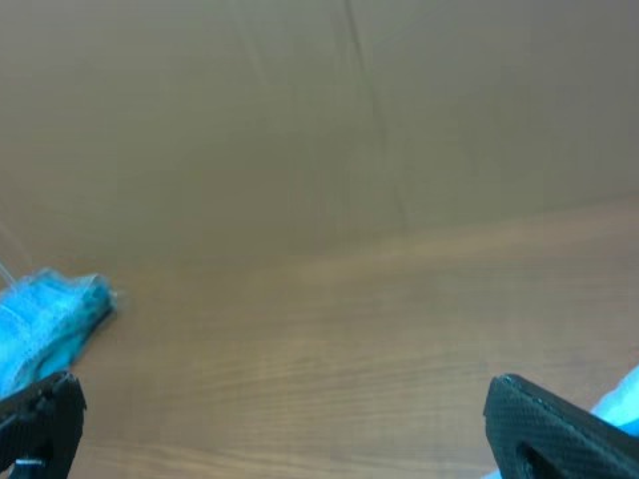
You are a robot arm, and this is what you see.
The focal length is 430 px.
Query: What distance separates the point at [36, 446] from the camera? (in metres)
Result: 0.07 m.
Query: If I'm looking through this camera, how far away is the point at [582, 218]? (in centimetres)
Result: 57 cm.
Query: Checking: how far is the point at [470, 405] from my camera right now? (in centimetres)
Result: 39 cm.
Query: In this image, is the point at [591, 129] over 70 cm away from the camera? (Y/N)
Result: N.
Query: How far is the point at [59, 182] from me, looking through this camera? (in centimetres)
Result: 77 cm.
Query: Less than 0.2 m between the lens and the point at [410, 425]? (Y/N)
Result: N.
